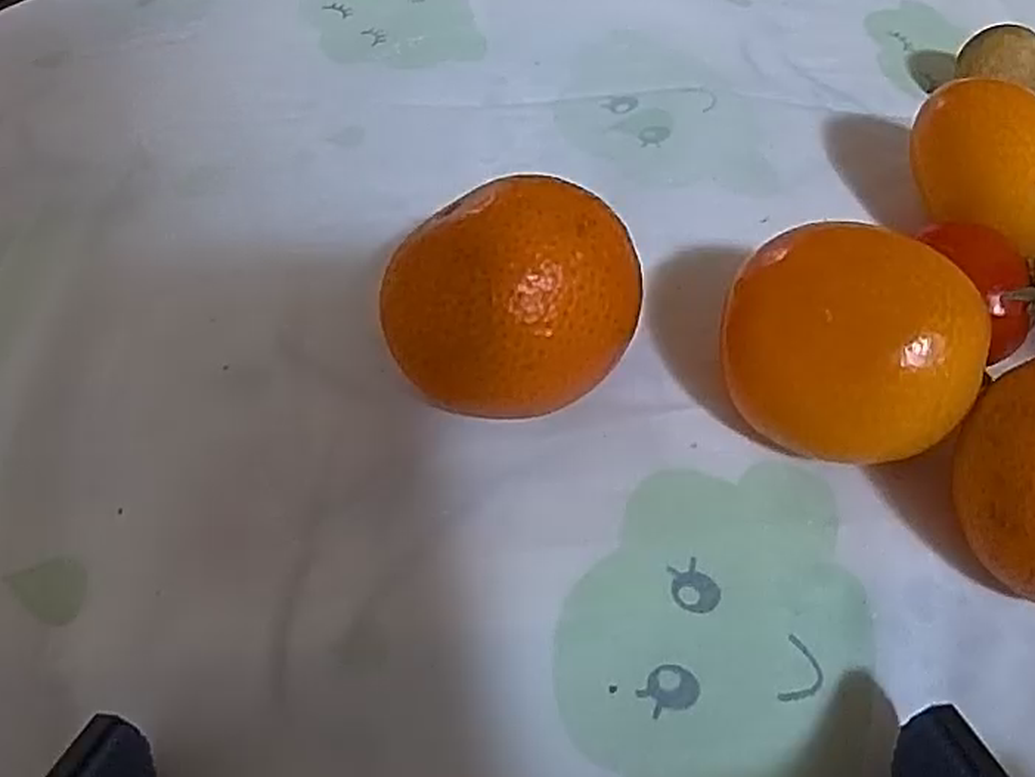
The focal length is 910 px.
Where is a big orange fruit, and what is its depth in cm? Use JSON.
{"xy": [511, 302], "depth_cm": 12.1}
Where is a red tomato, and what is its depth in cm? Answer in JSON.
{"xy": [987, 256], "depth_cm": 13.8}
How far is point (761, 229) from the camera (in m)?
0.171
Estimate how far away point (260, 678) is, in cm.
11.9
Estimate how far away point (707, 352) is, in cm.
15.2
